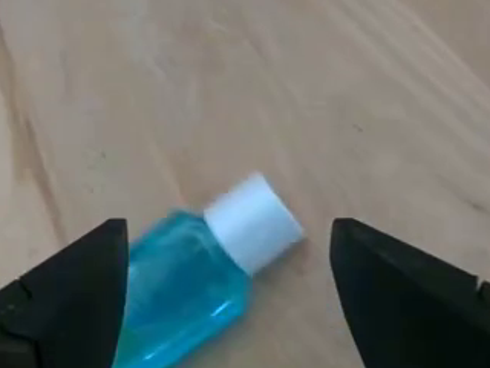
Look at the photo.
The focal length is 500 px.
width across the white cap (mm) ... 20
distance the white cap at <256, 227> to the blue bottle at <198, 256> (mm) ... 19
